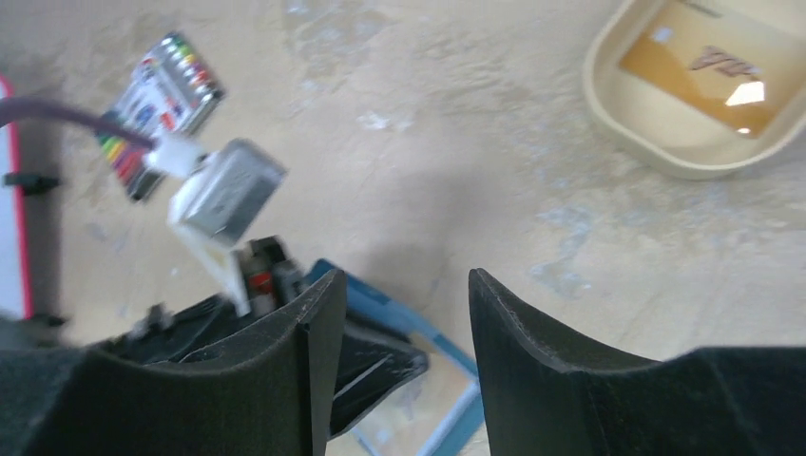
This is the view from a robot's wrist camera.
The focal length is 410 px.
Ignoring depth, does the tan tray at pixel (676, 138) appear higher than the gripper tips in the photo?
Yep.
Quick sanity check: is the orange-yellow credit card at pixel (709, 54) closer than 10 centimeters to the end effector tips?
nope
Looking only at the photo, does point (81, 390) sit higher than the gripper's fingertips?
Nope.
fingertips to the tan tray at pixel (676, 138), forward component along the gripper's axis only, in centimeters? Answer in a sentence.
The approach-axis offset between the TCP and the tan tray at pixel (676, 138) is 11.3 centimeters.
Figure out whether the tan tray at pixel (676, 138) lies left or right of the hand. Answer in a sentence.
To grasp the tan tray at pixel (676, 138), the jaws have to slide right.
